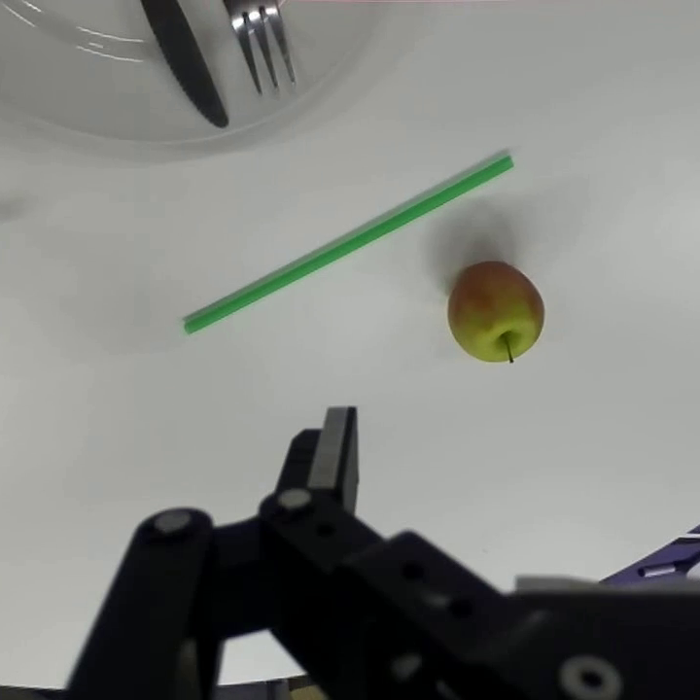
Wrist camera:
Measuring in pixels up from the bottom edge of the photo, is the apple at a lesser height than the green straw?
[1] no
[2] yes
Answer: [2]
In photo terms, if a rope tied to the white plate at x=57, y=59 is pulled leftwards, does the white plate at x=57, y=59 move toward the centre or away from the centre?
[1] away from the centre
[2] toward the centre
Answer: [1]
